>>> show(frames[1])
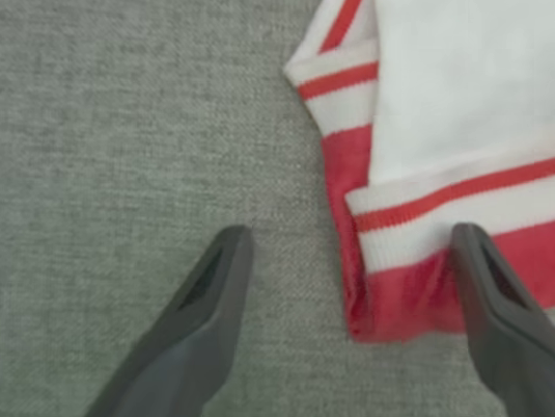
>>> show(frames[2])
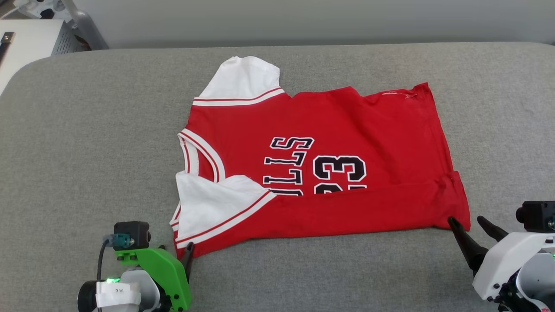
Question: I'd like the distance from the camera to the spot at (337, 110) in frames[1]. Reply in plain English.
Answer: The depth is 10.4 cm.

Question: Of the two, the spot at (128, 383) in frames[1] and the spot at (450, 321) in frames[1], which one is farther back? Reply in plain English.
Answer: The spot at (450, 321) in frames[1] is more distant.

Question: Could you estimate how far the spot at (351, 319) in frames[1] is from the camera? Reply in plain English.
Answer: Looks like 10.2 cm.

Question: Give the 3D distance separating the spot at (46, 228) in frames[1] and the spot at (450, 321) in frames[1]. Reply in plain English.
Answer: Best guess: 8.3 cm.

